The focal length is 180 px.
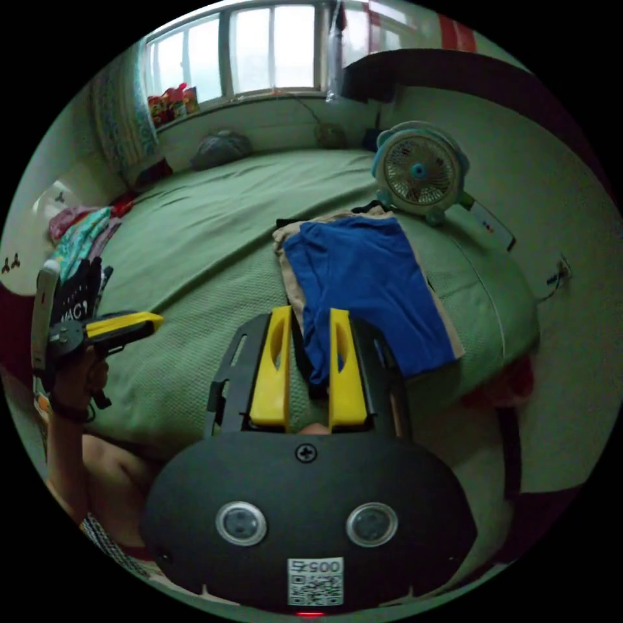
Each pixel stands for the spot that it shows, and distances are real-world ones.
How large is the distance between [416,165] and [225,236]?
643mm

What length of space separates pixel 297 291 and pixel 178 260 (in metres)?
0.400

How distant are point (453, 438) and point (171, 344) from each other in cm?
123.5

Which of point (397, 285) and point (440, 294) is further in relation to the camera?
point (440, 294)

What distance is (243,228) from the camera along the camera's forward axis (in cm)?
49.8

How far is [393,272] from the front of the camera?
335mm

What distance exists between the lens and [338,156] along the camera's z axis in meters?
0.935

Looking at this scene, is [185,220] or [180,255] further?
[185,220]

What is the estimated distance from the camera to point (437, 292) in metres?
0.378

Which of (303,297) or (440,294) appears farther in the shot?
(440,294)

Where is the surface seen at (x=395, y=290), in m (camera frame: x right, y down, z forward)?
(0.156, -0.047, 0.319)

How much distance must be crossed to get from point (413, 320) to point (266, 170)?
1.064 meters

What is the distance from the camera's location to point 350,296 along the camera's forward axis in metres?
0.302

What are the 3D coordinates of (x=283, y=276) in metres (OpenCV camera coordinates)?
(-0.058, -0.079, 0.356)

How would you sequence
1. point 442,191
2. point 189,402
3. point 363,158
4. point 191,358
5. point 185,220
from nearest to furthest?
1. point 189,402
2. point 191,358
3. point 442,191
4. point 185,220
5. point 363,158

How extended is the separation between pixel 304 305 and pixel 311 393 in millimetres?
145

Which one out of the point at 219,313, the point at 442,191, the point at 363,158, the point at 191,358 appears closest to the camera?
the point at 191,358

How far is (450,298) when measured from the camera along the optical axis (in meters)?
0.370

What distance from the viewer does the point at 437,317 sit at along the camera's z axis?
11.72 inches

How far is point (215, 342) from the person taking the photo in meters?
0.327

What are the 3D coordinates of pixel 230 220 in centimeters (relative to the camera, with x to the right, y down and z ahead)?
(-26.8, -30.8, 51.2)

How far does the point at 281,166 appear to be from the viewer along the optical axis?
0.834 metres

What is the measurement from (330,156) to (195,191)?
86.6 centimetres
